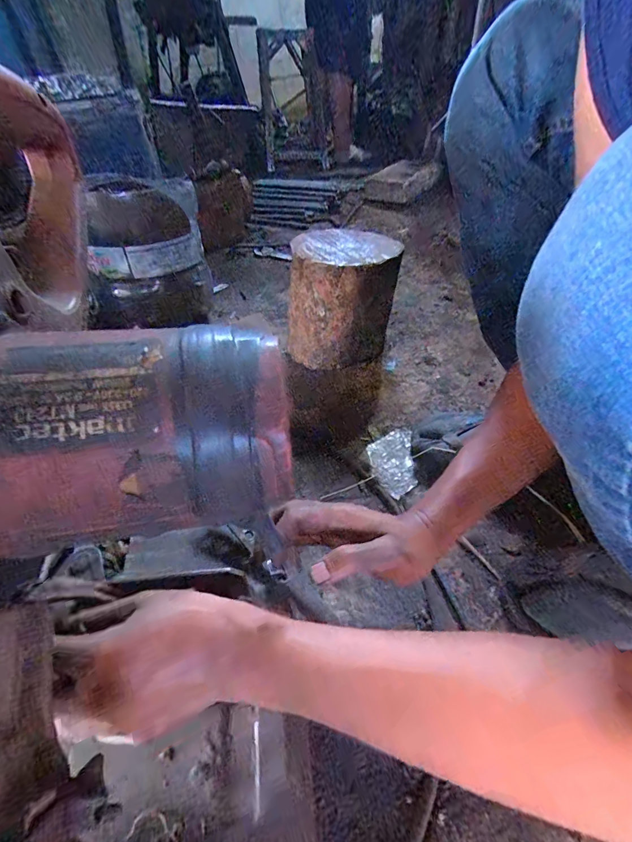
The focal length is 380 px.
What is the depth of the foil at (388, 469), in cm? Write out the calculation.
Edge pixels: (397, 428), (397, 500)
Actual size: about 10.5 cm
Size in the image = 500 - 428 = 72 px
Distance = focal length * actual size / size in the image = 380 * 10.5 / 72 = 55.4 cm
